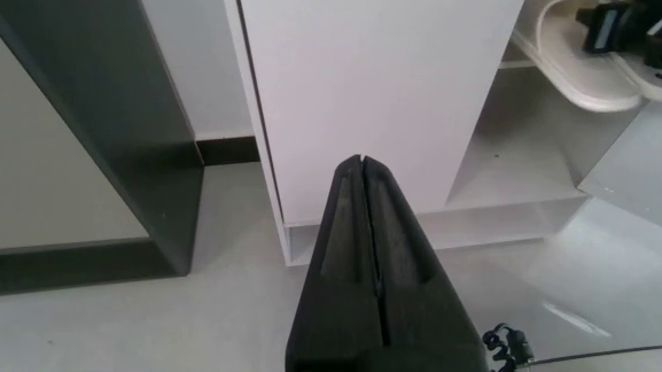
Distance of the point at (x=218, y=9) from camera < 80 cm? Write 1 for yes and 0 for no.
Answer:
1
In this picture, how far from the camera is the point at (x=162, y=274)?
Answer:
62.9 cm
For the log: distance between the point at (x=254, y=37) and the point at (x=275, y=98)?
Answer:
6.6 cm
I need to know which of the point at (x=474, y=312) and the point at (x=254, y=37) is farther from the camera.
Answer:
The point at (x=474, y=312)
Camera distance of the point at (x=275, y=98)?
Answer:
36.7 cm
